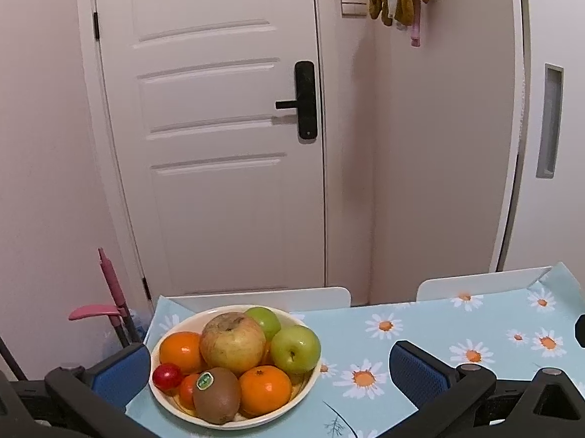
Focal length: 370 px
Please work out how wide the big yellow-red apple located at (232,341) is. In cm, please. It's about 7.0 cm across.
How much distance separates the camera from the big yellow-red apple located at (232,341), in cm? It's roughly 37.2 cm from the lens.
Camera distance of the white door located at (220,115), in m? That's 1.209 m.
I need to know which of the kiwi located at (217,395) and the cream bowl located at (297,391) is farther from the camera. It's the cream bowl.
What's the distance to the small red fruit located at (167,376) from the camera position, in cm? The camera is 37.5 cm from the small red fruit located at (167,376).
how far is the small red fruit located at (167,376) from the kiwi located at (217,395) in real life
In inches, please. Straight line: 2.9 in.
